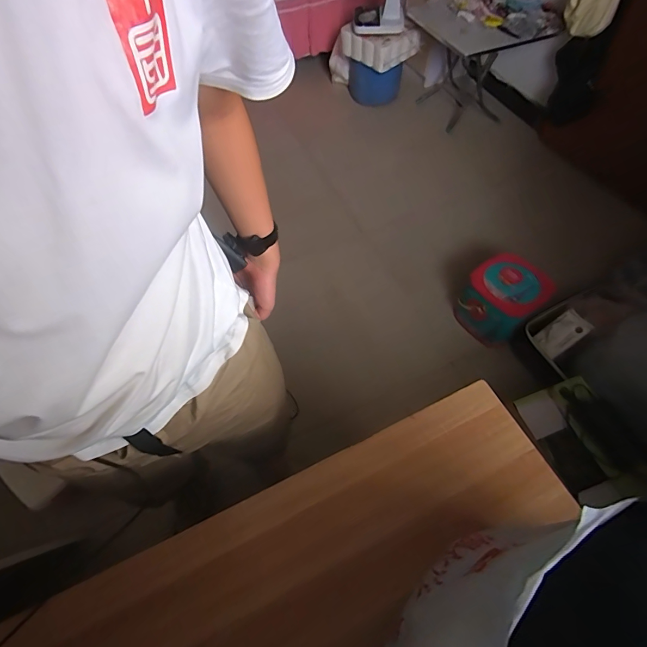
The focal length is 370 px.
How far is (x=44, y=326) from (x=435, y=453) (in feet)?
1.904

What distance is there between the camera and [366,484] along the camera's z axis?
0.663 meters

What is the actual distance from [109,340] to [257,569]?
1.776 ft

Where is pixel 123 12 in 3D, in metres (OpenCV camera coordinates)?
(-0.093, -0.144, 0.174)

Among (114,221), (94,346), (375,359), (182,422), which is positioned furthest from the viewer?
(375,359)

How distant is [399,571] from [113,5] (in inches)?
29.13

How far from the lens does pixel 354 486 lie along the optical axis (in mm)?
666

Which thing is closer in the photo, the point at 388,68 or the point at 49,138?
the point at 49,138

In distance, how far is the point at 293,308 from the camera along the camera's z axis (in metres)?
1.828

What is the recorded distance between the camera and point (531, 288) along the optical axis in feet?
4.290

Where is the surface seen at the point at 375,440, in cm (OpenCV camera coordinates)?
(9.2, 20.6, 65.7)

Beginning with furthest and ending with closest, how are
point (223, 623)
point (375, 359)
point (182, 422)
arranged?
point (375, 359), point (223, 623), point (182, 422)

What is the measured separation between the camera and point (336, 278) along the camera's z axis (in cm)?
187.4

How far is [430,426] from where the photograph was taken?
0.651 m

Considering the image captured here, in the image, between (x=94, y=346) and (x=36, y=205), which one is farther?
(x=94, y=346)

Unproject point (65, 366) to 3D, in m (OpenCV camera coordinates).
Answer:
(-0.190, 0.032, 0.273)

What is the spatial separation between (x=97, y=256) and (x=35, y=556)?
144.0cm

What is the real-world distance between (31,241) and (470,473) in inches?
25.07

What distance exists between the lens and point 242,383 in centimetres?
54.2

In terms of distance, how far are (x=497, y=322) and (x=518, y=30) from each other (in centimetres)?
132.2

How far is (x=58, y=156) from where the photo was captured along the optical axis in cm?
18.5

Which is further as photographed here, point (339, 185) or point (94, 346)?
point (339, 185)

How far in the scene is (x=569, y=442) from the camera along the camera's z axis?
108.5 cm
